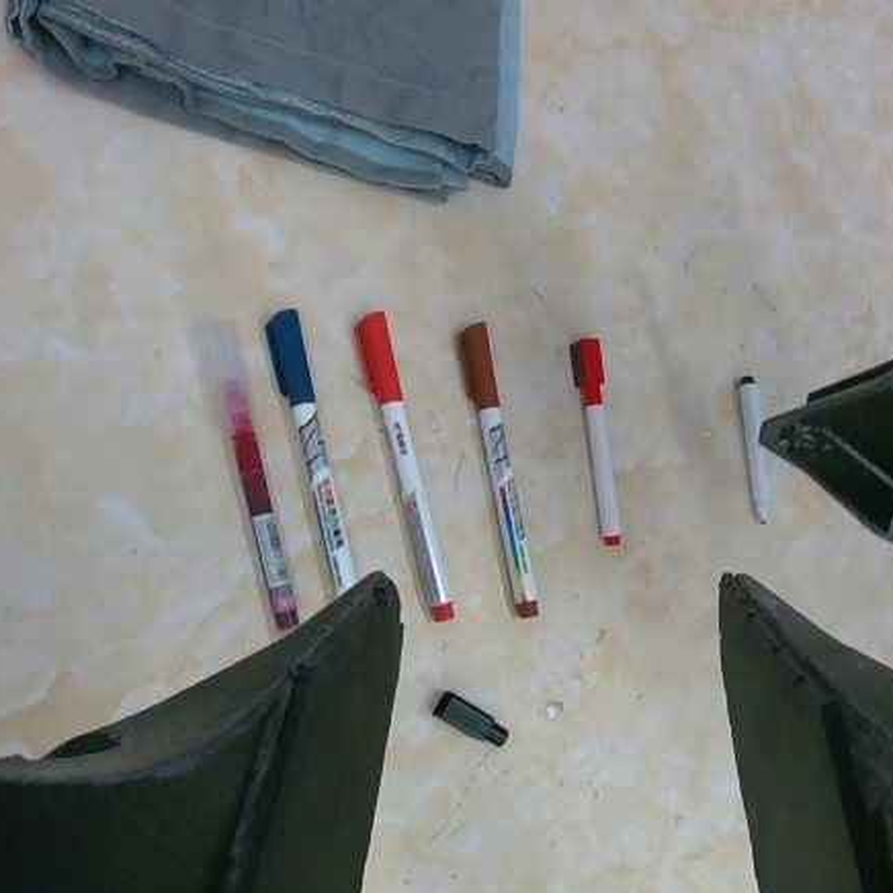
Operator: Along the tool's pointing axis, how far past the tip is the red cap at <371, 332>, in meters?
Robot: That'd be 0.200 m.
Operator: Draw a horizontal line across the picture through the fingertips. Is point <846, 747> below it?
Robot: Yes.
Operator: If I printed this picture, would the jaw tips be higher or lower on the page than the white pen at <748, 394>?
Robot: The jaw tips are lower in the picture.
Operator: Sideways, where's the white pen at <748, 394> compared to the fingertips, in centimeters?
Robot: Roughly 10.5 cm to the right.
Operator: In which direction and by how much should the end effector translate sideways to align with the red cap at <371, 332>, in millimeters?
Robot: Looks like 85 mm to the left.
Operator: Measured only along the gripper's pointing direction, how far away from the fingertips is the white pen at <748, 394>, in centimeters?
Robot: Approximately 25.4 cm.
